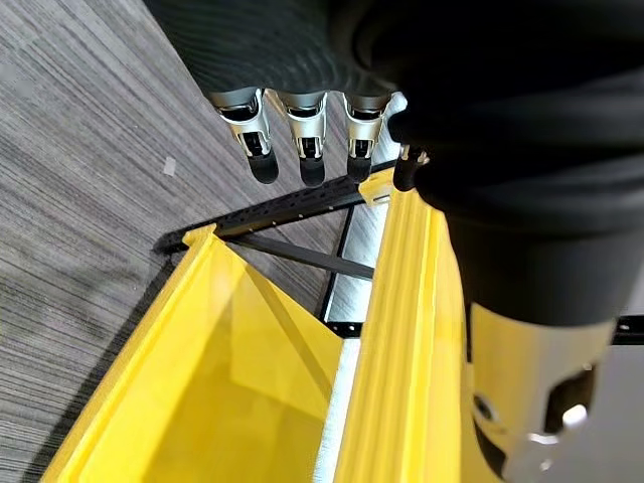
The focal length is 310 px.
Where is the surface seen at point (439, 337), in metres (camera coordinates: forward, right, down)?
(0.240, 0.084, 0.060)

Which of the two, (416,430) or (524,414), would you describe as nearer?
(524,414)

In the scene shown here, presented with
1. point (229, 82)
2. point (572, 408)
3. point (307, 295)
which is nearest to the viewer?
point (572, 408)

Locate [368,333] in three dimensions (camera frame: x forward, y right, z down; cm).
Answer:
(22.8, 2.9, 5.4)

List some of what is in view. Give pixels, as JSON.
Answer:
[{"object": "yellow shelf", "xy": [252, 373]}]

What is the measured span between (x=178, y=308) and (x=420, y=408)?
36.5cm

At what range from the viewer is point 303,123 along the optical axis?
0.469ft

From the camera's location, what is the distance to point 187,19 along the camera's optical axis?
0.224 feet

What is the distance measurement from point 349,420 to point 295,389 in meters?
0.44

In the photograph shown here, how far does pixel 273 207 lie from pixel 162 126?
0.40 meters

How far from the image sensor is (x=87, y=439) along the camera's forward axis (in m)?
0.34

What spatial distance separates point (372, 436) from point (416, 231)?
0.526ft

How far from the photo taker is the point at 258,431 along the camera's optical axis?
0.52 meters

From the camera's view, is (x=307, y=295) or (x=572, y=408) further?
(x=307, y=295)

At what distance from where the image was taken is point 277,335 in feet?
1.91

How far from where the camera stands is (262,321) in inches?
21.93

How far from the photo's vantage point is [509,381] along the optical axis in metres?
0.07

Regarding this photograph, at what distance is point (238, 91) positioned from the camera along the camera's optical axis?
0.10 m
